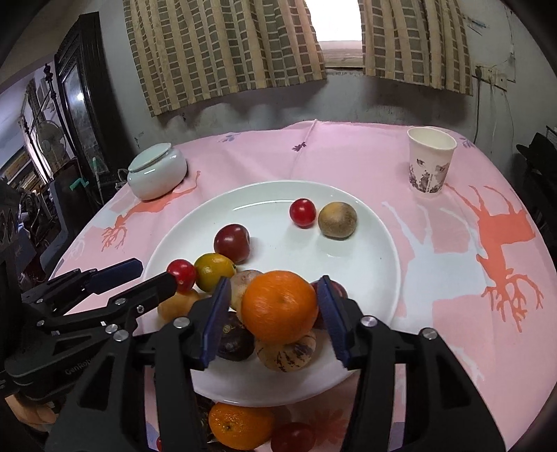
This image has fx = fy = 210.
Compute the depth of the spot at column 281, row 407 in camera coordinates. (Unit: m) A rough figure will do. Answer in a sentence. The camera sees the spot at column 281, row 407 at a depth of 0.12 metres.
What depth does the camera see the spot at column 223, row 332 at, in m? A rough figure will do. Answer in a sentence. The distance between the lens and the spot at column 223, row 332 is 0.15 metres.
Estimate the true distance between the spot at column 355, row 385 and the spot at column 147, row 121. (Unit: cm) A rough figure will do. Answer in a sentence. The segment joining the spot at column 355, row 385 and the spot at column 147, row 121 has a length of 148 centimetres.
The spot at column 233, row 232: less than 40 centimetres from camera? Yes
